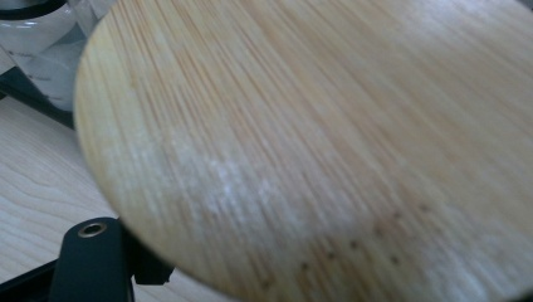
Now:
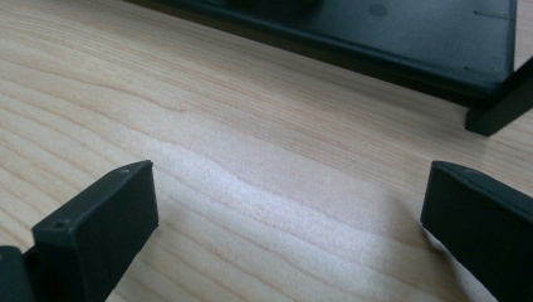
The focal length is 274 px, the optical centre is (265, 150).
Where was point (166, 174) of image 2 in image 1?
out of view
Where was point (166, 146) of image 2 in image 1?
out of view
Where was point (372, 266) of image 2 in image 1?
out of view
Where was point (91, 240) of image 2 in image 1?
on the gripper
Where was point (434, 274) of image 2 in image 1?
out of view
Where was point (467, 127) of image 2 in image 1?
out of view
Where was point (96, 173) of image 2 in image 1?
out of view
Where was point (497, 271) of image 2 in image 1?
on the gripper
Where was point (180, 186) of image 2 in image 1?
out of view
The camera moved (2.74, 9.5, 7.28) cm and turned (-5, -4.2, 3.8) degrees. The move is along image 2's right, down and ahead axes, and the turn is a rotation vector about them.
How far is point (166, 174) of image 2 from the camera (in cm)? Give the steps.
Match in image 1: out of view, so can't triangulate
Depth by eye: about 10.7 cm
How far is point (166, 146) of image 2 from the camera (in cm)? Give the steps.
Match in image 1: out of view, so can't triangulate
Depth by eye: about 11.3 cm
